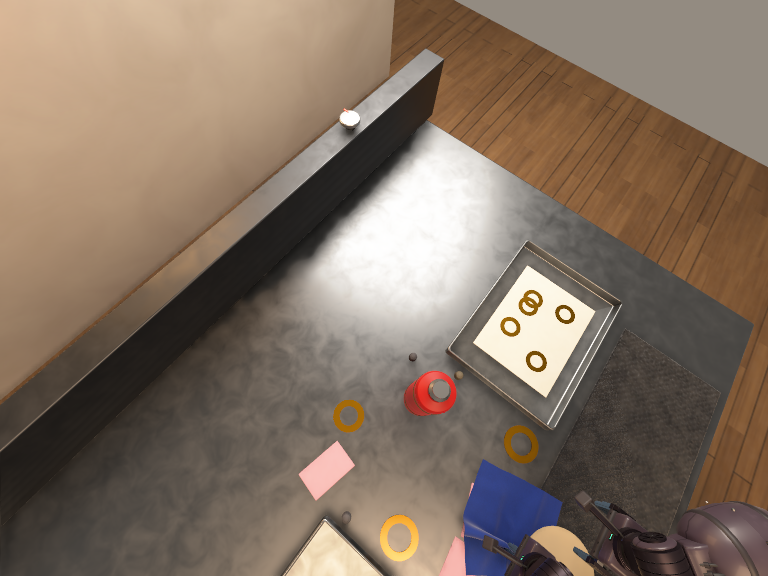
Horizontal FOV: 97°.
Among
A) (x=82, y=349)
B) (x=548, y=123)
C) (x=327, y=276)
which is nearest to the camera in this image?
(x=82, y=349)

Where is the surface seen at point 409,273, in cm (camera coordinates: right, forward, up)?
(8.0, 106.3, 4.5)

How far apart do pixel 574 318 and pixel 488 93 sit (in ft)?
6.97

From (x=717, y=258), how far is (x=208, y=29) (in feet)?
9.63

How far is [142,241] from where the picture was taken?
1.66 meters

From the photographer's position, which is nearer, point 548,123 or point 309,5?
point 309,5

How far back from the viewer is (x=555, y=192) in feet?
7.19

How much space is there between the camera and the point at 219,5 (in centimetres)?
129.0

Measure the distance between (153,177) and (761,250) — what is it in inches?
135.25

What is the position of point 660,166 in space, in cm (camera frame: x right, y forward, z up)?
(189.2, 232.3, 83.1)

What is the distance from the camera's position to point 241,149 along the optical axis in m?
1.81

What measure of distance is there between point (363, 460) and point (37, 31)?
1.49m

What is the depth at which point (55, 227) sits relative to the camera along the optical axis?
1305 mm

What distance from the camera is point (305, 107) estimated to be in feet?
6.56

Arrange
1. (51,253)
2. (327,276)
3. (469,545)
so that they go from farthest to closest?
(51,253), (327,276), (469,545)

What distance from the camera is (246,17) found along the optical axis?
4.593ft

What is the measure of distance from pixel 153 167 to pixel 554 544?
1.93 metres

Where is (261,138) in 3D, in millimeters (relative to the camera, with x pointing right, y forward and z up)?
(-675, 1872, 824)

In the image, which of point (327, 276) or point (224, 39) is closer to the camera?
point (327, 276)

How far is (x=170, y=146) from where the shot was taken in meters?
1.48

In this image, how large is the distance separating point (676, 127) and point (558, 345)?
2.57 metres

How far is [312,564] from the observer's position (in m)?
0.78

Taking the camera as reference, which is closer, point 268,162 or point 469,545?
point 469,545
